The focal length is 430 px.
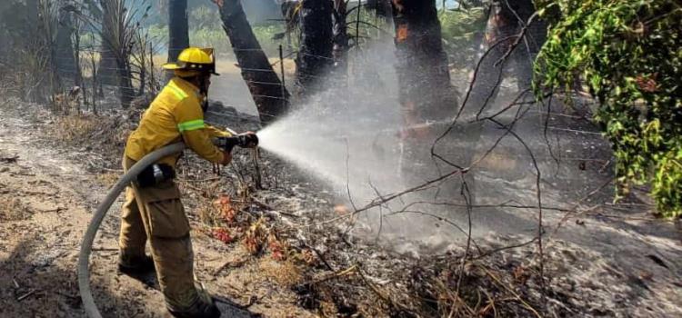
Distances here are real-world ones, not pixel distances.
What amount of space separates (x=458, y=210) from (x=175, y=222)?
11.8 ft

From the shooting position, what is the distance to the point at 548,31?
2133 millimetres

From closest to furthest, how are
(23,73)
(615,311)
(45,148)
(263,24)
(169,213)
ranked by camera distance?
(169,213), (615,311), (45,148), (23,73), (263,24)

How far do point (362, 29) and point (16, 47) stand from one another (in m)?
12.3

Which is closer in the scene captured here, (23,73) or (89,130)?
(89,130)

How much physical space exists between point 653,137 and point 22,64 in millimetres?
13086

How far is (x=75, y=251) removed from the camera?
3.65 m

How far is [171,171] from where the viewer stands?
9.73ft

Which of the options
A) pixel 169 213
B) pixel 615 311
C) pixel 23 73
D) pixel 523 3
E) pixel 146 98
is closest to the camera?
pixel 169 213

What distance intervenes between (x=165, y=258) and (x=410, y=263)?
89.1 inches

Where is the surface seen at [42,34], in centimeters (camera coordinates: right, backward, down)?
(-734, -1066, -307)

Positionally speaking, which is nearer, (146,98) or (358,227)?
(358,227)

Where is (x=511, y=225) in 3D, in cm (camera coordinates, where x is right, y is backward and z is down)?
(208, -529, 82)

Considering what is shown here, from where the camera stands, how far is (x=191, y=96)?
9.50 ft

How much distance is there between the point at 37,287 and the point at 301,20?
5.63 meters

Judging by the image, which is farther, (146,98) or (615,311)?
(146,98)

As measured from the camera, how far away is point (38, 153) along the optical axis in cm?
654

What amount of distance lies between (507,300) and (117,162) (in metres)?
5.57

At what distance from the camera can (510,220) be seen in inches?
214

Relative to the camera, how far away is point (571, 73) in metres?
2.03

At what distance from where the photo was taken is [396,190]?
18.7 ft

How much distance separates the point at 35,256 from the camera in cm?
346

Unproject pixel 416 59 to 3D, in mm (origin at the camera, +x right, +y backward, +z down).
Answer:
(916, -5293, -1215)
